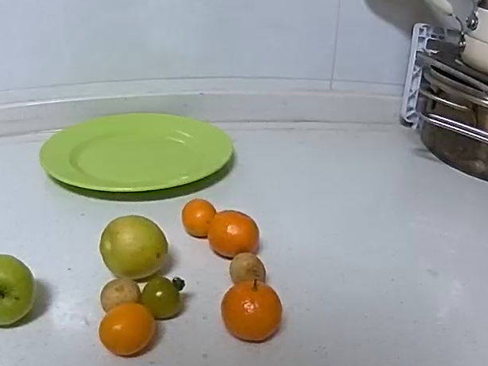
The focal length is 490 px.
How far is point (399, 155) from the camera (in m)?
0.60
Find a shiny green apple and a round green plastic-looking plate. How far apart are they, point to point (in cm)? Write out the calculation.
Shiny green apple: pixel (1, 289), depth ≈ 31.9 cm
Round green plastic-looking plate: pixel (137, 150), depth ≈ 58.2 cm
Gap across the image ≈ 16.7 cm
Depth gap = 58.2 − 31.9 = 26.3 cm
Total distance = √(gap across the image² + depth gap²) = √(16.7² + 26.3²) = 31.2 cm
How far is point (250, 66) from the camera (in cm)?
65.3
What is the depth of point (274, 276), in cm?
38.7
